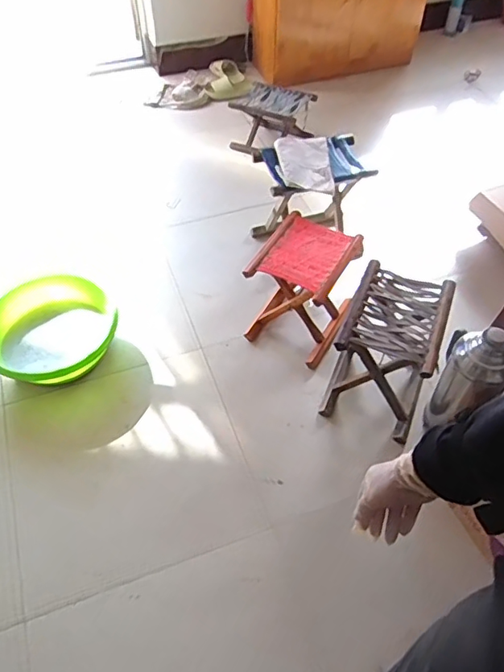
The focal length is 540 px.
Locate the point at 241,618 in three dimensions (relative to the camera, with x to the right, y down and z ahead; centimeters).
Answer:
(-2.6, 66.8, 127.1)

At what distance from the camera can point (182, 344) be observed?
176.5cm

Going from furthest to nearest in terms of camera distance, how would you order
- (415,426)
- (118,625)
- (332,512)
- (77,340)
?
(77,340) → (415,426) → (332,512) → (118,625)

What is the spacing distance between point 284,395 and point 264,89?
5.577 feet

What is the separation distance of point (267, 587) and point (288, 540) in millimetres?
120

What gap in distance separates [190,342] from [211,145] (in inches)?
51.97

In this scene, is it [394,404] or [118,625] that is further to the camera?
[394,404]

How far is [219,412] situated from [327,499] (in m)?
0.403

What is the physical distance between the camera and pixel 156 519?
1407 millimetres

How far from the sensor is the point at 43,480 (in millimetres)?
1458

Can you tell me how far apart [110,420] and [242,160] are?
1.430 meters

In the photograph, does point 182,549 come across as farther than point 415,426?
No

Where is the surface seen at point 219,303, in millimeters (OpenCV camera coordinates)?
(-115, -113, 1888)

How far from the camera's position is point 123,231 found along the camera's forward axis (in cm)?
228.7

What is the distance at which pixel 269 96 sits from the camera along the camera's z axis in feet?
8.507

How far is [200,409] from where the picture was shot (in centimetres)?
161.6

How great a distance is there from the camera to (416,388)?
1.597 metres

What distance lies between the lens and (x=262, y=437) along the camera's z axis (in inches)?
60.63

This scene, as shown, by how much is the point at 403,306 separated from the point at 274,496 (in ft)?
2.003

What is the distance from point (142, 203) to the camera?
93.22 inches

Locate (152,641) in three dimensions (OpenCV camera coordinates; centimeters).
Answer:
(-22.6, 69.4, 122.2)

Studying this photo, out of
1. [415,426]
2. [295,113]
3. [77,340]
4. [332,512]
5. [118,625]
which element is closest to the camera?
[118,625]

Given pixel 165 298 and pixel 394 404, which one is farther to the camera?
pixel 165 298
